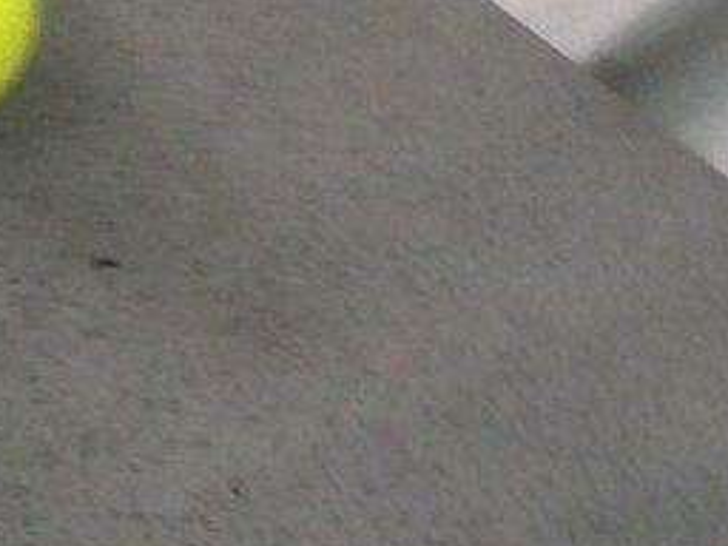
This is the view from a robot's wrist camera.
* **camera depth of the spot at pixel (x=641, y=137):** 0.553 meters
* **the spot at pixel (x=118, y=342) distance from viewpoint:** 0.344 meters
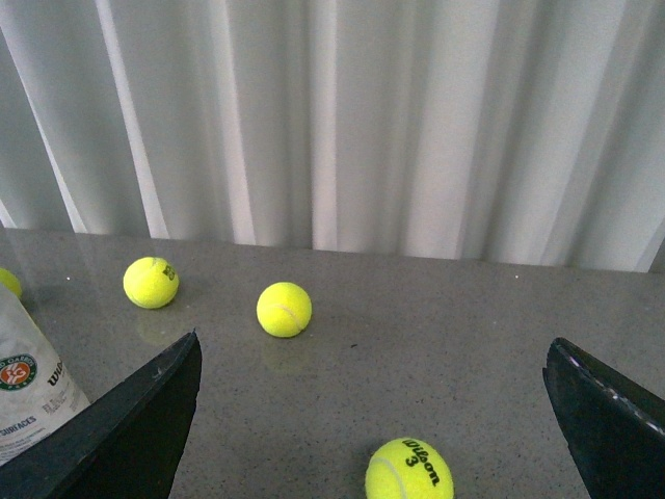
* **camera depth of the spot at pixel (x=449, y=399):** 0.442 meters
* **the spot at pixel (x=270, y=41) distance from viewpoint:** 0.569 meters
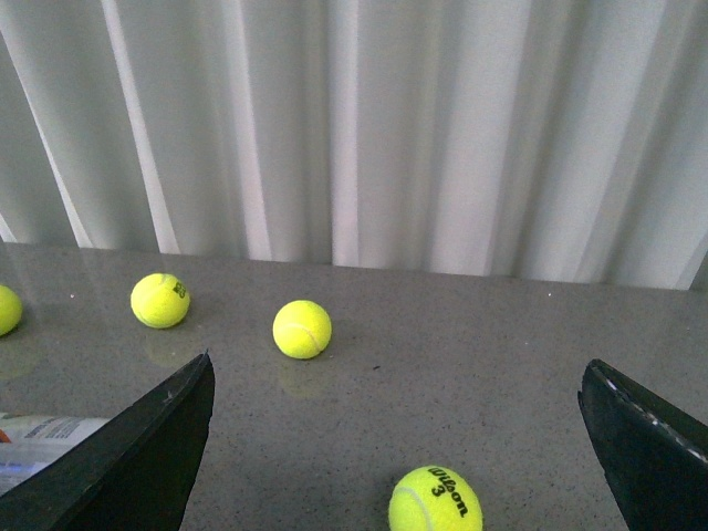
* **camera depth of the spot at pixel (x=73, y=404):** 0.454 meters
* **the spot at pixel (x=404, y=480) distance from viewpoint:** 0.329 meters
